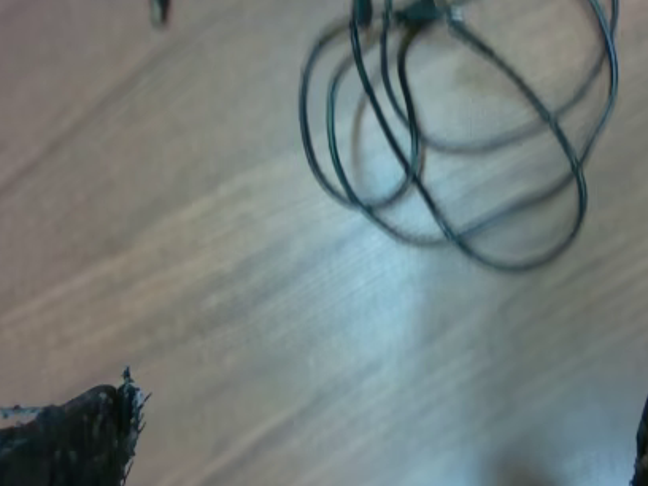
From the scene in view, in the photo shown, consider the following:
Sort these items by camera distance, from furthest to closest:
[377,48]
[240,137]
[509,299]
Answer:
[240,137]
[377,48]
[509,299]

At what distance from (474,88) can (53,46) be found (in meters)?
0.33

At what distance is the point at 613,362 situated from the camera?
0.32 metres

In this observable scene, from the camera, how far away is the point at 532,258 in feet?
1.09

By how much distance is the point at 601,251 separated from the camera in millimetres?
322

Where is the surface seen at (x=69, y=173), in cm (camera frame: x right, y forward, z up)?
(-19.2, 41.9, 5.3)

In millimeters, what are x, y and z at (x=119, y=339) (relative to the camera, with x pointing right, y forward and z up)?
(-150, 409, -71)

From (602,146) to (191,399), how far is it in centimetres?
34.1

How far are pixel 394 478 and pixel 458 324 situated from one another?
116 mm

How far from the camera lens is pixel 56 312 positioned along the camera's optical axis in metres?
0.42

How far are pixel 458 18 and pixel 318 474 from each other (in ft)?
1.10

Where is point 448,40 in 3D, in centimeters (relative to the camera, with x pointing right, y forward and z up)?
(8.7, 34.7, 14.2)

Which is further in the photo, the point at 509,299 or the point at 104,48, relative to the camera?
the point at 104,48

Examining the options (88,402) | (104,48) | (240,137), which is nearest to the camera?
(88,402)

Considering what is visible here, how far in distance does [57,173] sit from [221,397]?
0.698ft

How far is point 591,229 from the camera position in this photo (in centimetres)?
32.4

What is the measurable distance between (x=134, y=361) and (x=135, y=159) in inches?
5.93

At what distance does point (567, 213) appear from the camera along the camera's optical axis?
32.8 centimetres

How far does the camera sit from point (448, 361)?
34.8 cm

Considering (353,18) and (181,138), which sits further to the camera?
(181,138)

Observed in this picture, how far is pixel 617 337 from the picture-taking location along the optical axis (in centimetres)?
32.0

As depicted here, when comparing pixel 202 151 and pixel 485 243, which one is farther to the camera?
pixel 202 151

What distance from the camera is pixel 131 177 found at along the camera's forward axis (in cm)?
40.7
